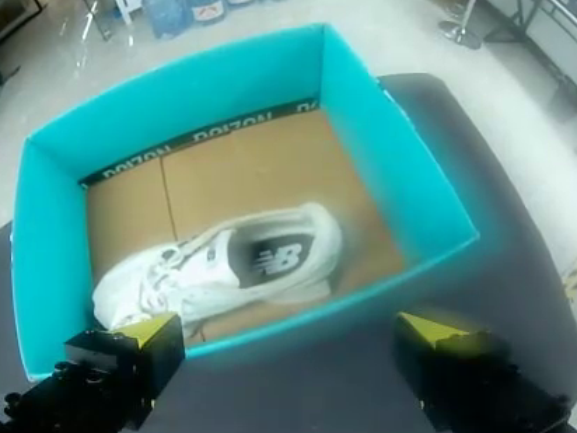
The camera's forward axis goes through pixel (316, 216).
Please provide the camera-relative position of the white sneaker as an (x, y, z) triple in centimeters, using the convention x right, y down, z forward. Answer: -1.4, 4.6, 29.5
